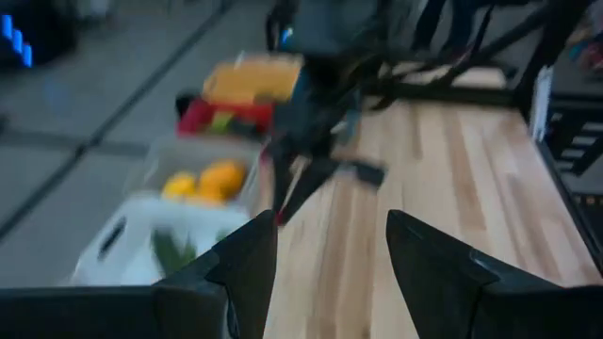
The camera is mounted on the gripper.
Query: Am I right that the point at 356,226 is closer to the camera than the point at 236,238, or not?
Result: no
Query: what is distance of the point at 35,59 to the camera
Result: roughly 9.3 ft
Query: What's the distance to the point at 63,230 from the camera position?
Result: roughly 5.1 ft
